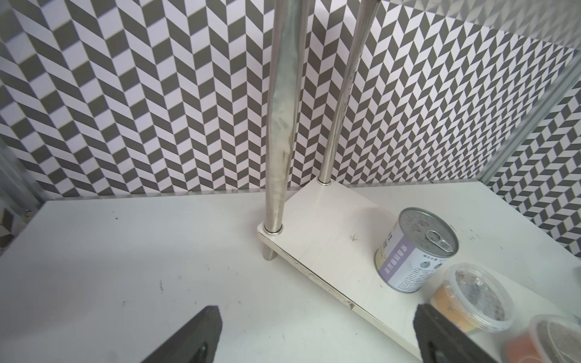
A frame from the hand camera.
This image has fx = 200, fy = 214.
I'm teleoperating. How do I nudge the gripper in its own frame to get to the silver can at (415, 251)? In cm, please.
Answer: In the gripper's frame, the offset from the fingertips to the silver can at (415, 251) is 12.9 cm right, 8.1 cm down and 12.9 cm forward.
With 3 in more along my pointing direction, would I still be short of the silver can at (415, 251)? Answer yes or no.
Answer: Yes.
